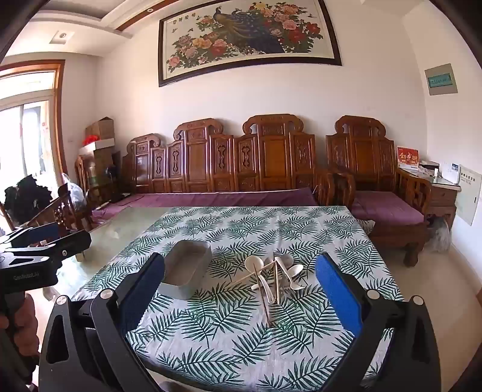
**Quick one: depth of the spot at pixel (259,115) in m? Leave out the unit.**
1.45

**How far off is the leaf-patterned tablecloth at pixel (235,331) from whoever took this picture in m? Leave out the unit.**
0.32

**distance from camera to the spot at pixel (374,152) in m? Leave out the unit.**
1.24

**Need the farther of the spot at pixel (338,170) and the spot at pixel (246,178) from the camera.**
spot at pixel (246,178)

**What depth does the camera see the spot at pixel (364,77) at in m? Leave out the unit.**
1.09

